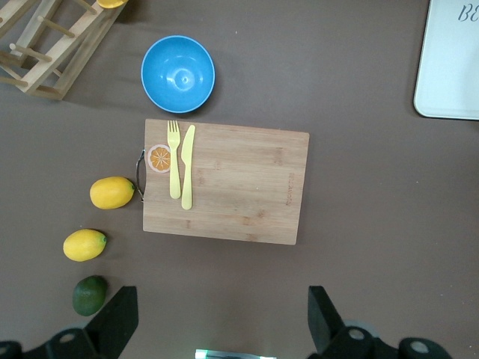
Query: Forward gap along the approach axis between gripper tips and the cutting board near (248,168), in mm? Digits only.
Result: 432
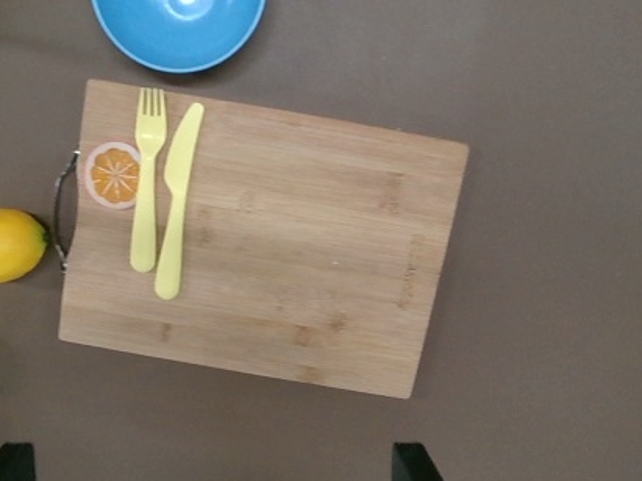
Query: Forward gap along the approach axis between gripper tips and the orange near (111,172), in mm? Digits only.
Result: 364
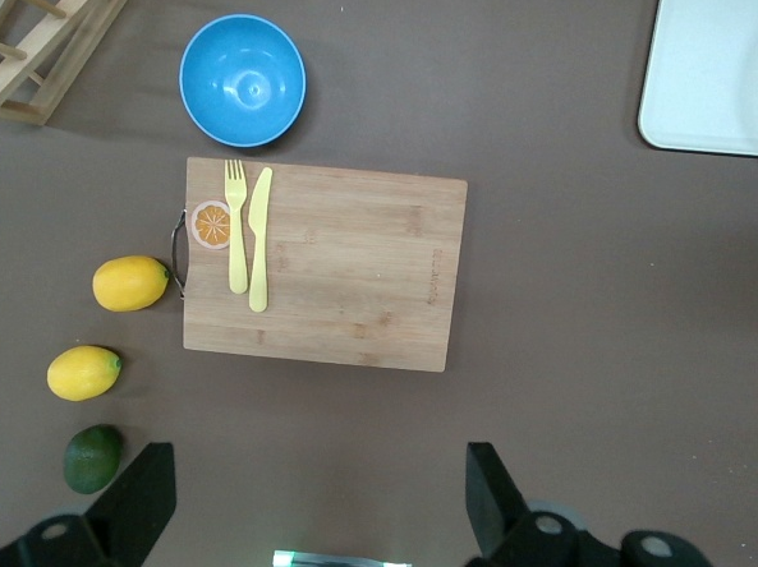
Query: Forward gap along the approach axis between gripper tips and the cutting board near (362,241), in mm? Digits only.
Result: 432
